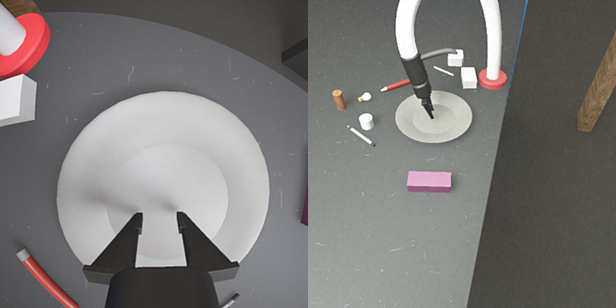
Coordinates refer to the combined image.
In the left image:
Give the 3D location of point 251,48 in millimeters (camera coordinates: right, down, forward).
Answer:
(761, -832, 1062)

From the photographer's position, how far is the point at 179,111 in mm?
154

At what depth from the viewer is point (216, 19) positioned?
1034mm

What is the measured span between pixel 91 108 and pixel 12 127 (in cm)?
10.1

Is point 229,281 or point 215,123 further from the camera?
point 229,281

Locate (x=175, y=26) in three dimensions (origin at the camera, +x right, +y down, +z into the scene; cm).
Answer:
(14.4, -90.3, 101.1)

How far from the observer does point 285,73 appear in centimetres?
109.4

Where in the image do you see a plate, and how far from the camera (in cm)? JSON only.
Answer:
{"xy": [164, 178], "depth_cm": 16.5}

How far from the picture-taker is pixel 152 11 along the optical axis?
39.15 inches

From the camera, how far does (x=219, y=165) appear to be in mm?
168

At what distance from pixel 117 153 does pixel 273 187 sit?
187 millimetres

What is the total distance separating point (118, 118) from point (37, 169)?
103mm

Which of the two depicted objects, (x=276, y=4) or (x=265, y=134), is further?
(x=276, y=4)

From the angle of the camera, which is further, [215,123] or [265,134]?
[265,134]

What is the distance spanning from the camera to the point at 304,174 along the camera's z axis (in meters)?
0.185

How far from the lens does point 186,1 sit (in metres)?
1.011

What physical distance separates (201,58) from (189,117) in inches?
2.95

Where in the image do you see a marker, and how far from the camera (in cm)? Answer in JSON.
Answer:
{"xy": [45, 279], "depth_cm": 14.8}

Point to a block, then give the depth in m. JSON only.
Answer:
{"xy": [6, 103], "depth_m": 0.124}

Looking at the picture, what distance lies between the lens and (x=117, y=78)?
0.163 meters
